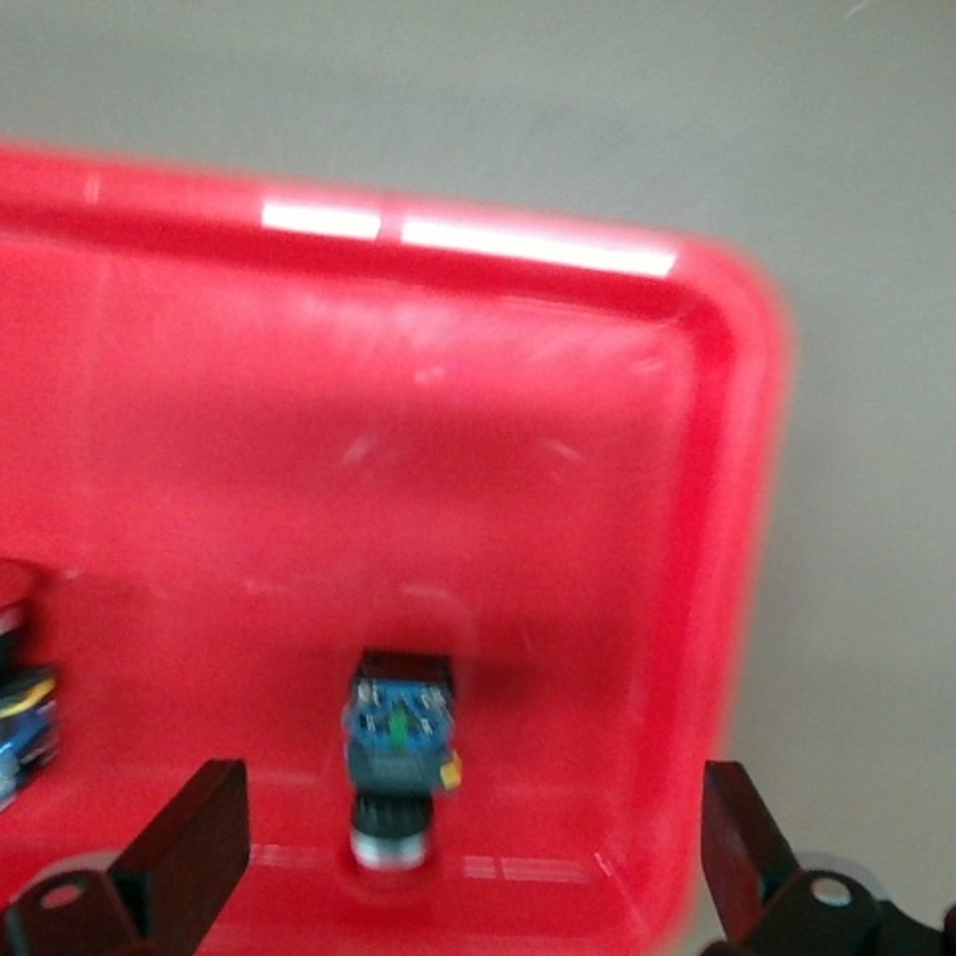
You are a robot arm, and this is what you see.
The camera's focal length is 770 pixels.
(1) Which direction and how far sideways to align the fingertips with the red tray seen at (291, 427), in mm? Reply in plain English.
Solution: The left/right gap between the gripper fingers and the red tray seen at (291, 427) measures 71mm to the left.
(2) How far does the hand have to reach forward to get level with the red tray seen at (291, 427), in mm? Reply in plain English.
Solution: The forward offset of the red tray seen at (291, 427) from the gripper's fingertips along the tool axis is 109mm.
